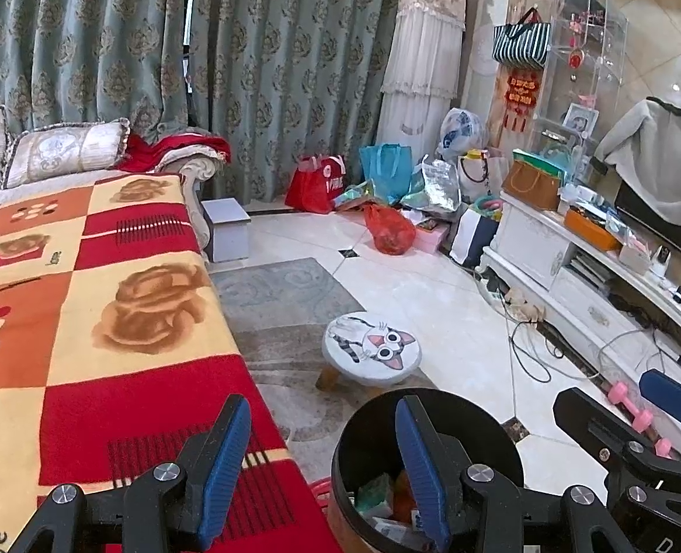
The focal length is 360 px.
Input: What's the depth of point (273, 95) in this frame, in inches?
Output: 75.8 in or so.
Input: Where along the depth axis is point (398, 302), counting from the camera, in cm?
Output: It's roughly 146.7 cm from the lens.
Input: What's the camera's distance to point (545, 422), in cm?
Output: I'd say 98.0 cm.
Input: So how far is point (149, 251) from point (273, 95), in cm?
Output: ~172.9 cm
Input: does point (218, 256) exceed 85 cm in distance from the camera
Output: Yes.
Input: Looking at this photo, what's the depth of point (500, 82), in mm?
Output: I'd estimate 1807 mm.
